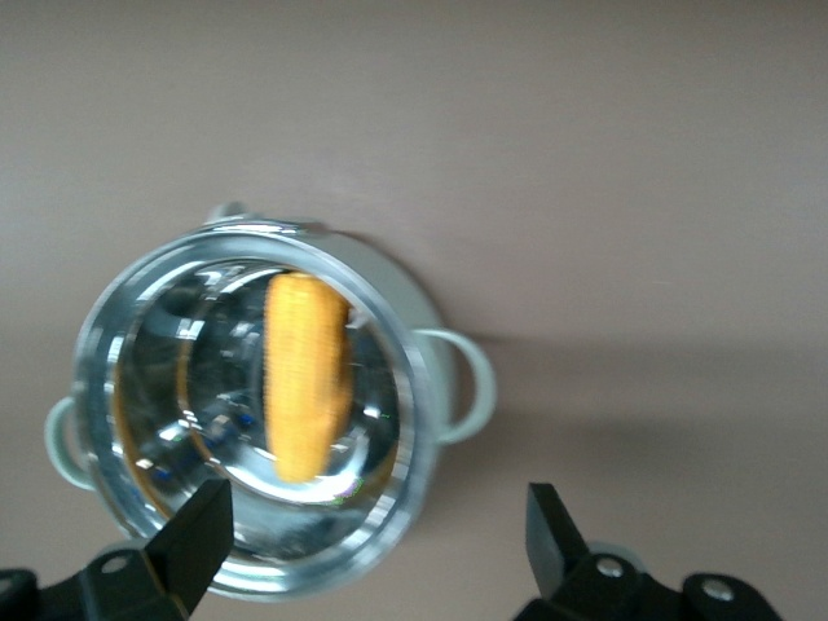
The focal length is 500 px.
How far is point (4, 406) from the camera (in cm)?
48.8
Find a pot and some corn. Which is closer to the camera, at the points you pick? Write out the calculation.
Pot: pixel (403, 426), depth ≈ 29.5 cm
Corn: pixel (309, 377), depth ≈ 35.4 cm
Depths: 29.5 < 35.4
Closer: pot
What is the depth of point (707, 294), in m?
0.385
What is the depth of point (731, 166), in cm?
37.4
